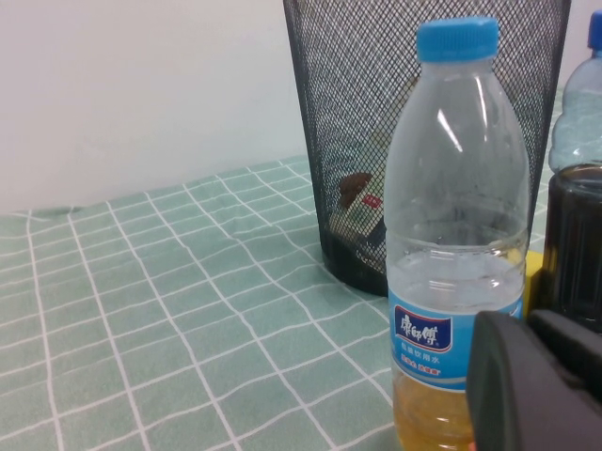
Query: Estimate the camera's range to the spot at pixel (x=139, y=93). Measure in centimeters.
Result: 70.2
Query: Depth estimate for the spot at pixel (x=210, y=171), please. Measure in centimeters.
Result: 78.4
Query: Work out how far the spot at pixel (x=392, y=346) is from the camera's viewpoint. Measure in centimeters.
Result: 28.9
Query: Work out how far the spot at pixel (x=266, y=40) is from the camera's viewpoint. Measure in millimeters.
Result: 745
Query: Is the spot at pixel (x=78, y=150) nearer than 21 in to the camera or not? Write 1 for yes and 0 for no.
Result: 0
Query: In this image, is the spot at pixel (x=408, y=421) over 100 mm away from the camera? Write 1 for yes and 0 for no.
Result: 1
